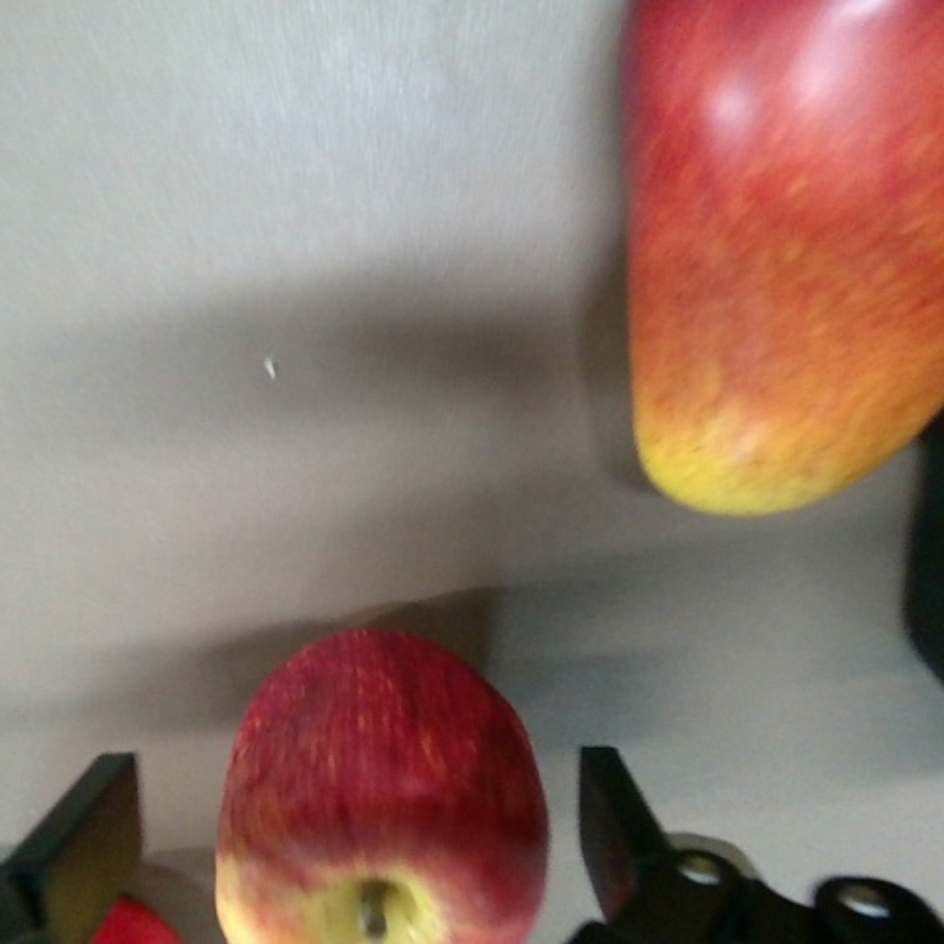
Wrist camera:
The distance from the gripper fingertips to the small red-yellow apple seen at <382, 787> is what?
The small red-yellow apple seen at <382, 787> is 31 mm away.
